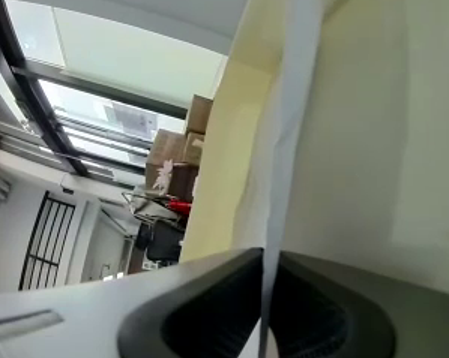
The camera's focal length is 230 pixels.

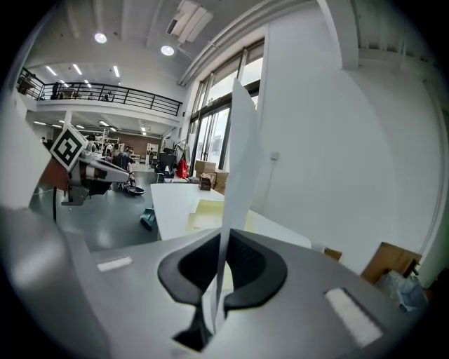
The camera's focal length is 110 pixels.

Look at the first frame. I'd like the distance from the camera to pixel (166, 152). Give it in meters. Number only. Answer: 1.20
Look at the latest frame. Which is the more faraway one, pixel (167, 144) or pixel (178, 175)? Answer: pixel (167, 144)
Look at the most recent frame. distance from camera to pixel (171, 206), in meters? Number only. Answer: 0.58
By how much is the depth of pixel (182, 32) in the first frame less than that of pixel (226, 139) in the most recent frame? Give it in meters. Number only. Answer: 1.49
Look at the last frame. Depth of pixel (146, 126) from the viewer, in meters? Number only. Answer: 5.04
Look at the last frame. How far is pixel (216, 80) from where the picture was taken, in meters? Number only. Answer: 2.99
